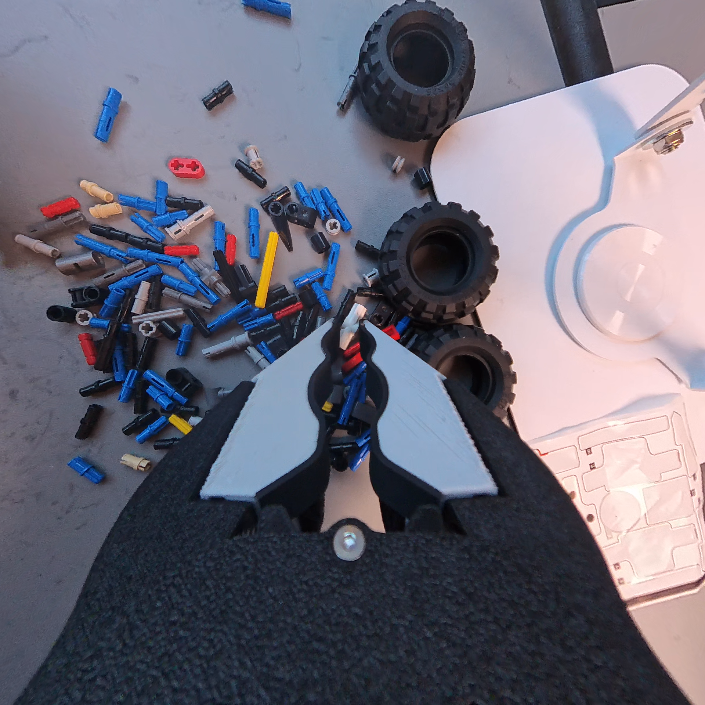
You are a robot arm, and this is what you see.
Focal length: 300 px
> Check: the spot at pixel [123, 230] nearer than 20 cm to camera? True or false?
true
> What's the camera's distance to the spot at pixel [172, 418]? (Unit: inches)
about 5.6 in
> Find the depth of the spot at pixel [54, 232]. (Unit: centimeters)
about 14.0 cm
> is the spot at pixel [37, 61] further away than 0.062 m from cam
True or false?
true
